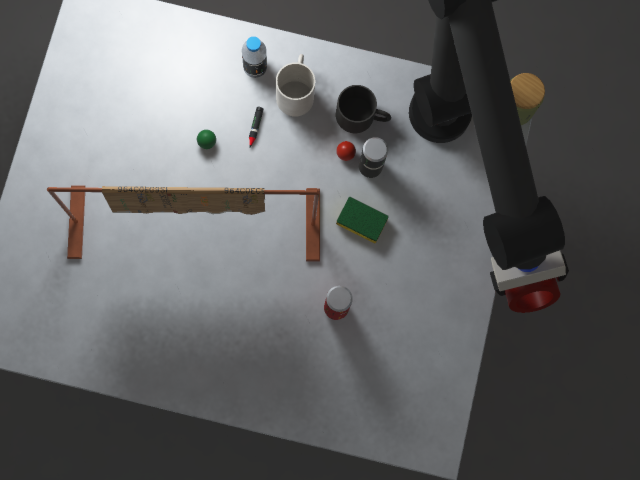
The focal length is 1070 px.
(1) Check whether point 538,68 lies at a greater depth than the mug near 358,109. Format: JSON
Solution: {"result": true}
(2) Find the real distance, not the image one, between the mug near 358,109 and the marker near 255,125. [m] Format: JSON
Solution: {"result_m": 0.2}
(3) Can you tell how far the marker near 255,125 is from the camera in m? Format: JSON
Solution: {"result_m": 2.3}
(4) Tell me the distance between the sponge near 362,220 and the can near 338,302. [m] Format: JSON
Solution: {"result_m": 0.2}
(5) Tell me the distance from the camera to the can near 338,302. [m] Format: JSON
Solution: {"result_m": 2.1}
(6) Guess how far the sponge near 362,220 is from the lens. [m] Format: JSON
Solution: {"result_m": 2.3}
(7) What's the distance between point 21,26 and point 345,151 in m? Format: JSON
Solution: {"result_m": 1.3}
